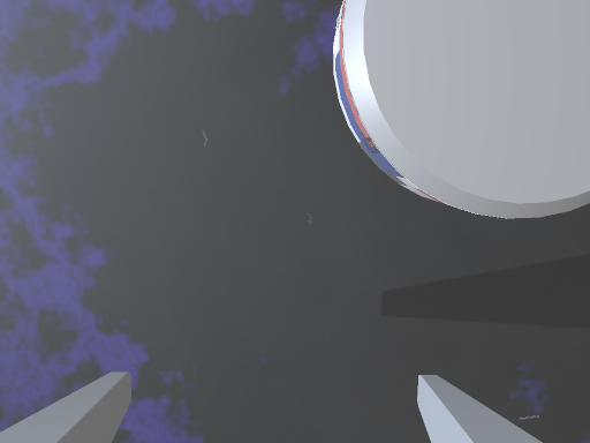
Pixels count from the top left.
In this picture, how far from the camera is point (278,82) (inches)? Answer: 5.8
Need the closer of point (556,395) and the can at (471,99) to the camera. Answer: can at (471,99)
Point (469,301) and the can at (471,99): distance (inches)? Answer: 2.7
